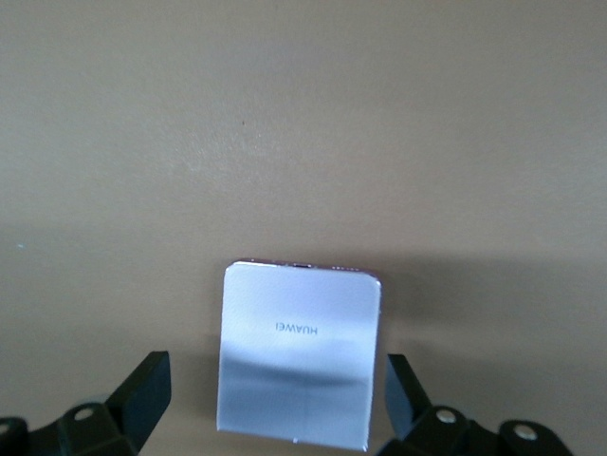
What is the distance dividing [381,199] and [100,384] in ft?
0.595

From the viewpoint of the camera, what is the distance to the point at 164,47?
7.53 inches

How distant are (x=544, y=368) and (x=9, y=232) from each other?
29.1 centimetres

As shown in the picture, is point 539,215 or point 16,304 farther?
point 16,304

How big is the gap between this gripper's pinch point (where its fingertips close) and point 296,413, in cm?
3.0

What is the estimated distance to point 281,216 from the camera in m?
0.189

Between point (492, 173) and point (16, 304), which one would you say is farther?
point (16, 304)

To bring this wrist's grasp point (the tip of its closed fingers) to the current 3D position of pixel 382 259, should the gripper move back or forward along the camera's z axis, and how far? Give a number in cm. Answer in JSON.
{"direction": "forward", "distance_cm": 2.2}

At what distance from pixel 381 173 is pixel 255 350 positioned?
10.6 cm

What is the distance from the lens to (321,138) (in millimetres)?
186

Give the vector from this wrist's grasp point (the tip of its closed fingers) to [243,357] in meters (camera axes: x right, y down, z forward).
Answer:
(-0.019, 0.002, 0.012)

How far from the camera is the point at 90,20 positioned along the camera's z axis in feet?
0.637

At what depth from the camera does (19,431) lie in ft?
0.338

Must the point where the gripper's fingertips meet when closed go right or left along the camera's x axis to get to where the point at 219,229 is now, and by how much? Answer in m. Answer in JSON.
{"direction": "left", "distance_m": 0.034}

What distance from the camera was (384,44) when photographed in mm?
183

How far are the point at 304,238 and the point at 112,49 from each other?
5.65 inches

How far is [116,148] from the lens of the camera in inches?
7.66

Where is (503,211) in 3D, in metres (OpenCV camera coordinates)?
(0.097, -0.009, 0.180)

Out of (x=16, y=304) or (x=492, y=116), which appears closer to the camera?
(x=492, y=116)

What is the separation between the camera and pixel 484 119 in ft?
0.590

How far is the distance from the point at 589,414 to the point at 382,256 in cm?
12.8

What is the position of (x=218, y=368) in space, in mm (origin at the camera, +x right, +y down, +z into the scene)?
(-46, 74, 194)

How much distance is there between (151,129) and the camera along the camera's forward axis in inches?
7.59

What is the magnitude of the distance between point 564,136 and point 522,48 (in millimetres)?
48

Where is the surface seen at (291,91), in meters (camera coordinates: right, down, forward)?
(-0.007, -0.070, 0.187)
